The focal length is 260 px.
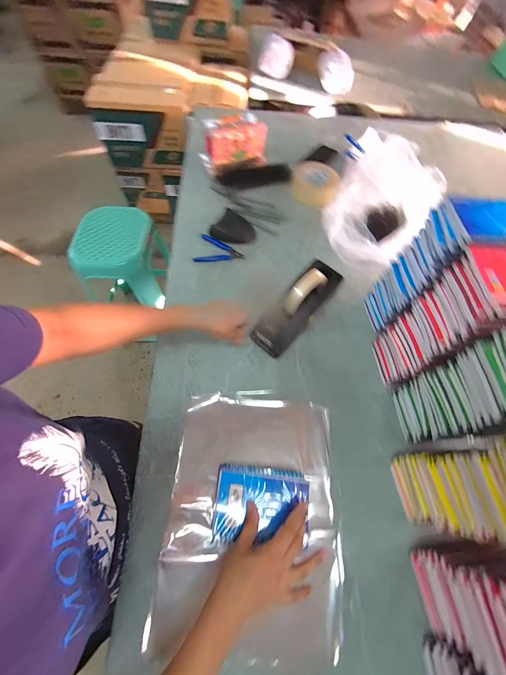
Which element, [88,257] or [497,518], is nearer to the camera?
[497,518]

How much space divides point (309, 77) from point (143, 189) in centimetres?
118.3

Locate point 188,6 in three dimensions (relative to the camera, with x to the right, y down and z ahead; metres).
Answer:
(-0.384, -1.961, 1.561)

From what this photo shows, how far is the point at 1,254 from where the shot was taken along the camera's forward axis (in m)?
1.860

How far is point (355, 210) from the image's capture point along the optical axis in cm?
67.0

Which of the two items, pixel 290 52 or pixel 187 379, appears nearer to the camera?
pixel 187 379

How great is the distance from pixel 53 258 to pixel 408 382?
7.545 ft

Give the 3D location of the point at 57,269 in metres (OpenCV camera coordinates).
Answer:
(-1.422, -0.496, 1.912)

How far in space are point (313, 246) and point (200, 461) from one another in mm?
569

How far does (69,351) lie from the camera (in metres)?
0.353

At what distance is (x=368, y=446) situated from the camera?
19.05 inches

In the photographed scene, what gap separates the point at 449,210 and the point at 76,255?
46.72 inches

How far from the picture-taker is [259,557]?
309mm

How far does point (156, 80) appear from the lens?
138.6 cm

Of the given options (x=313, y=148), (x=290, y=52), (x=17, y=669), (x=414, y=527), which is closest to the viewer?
(x=17, y=669)

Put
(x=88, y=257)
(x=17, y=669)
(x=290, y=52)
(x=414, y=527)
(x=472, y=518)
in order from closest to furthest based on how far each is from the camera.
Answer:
(x=17, y=669), (x=472, y=518), (x=414, y=527), (x=88, y=257), (x=290, y=52)

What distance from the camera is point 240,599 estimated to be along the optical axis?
0.286 m

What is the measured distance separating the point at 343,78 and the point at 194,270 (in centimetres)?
159.2

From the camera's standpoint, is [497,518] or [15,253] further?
[15,253]

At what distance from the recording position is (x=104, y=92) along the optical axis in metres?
1.326

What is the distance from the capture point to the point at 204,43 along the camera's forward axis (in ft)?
5.429

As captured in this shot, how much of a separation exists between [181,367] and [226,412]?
0.408ft

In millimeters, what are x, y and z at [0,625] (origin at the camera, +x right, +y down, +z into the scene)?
(-168, 192, 175)
